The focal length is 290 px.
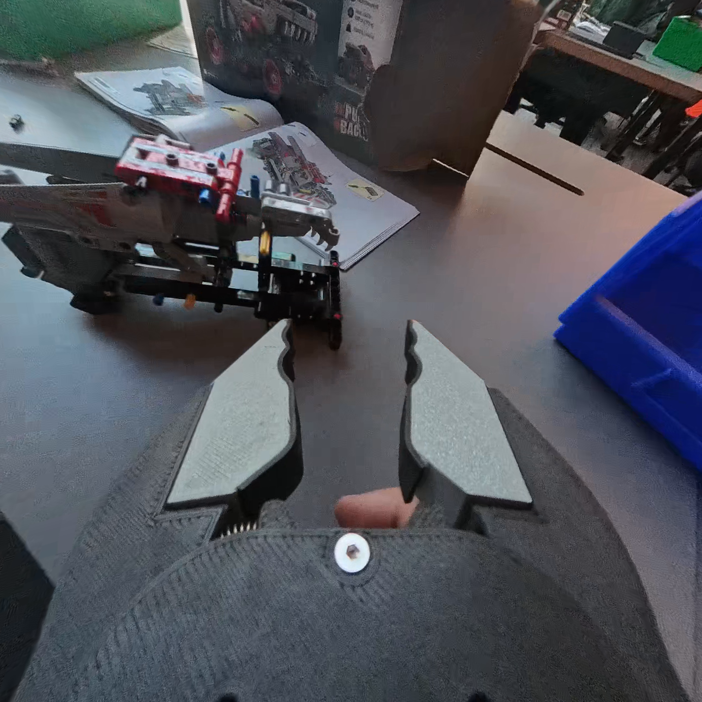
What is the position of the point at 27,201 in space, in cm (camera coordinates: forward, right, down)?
(12.8, -14.1, -6.5)

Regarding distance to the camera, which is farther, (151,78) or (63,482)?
(151,78)

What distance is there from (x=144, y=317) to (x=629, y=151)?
4.108 m

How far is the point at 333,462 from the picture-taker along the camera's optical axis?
0.164 meters

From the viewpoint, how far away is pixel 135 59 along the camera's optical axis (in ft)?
1.259

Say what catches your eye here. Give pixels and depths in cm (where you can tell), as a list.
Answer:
- model (190, 227): 15.5 cm
- blue bin (645, 323)

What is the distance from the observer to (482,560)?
0.049 meters

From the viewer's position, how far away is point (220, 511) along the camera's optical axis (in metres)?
0.060

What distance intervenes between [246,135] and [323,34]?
0.115 m

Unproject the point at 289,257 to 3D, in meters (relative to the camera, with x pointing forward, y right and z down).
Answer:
(0.206, -0.043, -0.065)

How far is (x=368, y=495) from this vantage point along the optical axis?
0.507 ft

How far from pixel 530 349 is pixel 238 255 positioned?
0.738 feet

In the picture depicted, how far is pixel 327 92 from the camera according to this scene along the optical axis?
307 millimetres

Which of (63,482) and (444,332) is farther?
(444,332)

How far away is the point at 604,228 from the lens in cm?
35.5

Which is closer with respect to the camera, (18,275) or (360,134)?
(18,275)

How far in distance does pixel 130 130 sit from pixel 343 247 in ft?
0.848

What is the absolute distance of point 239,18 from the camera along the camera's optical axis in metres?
0.307
